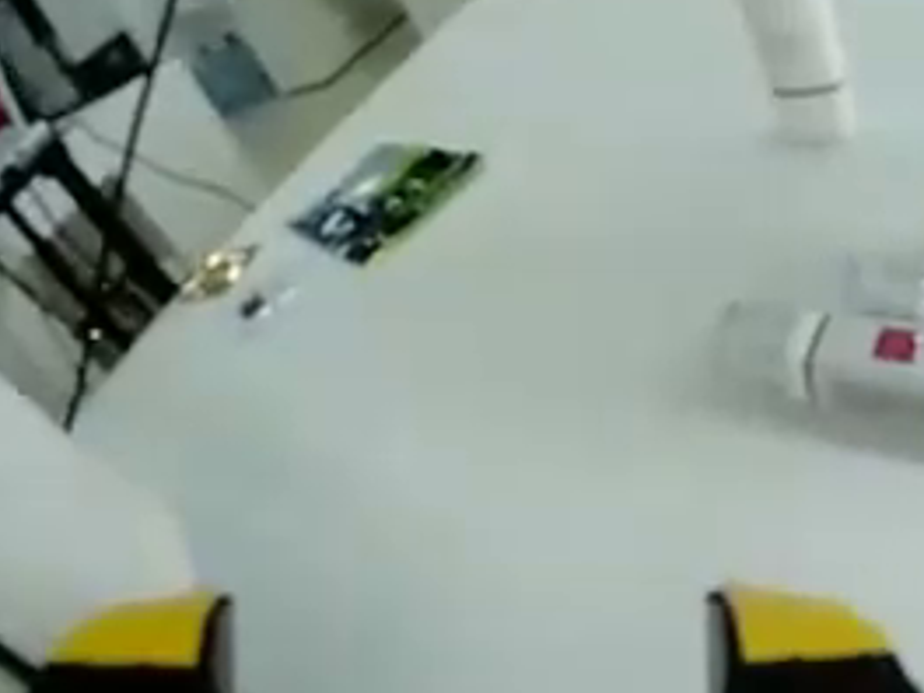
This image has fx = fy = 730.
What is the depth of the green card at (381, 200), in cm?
57.7
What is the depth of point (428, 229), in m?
0.48
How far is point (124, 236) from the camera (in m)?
0.86
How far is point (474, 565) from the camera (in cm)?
26.5
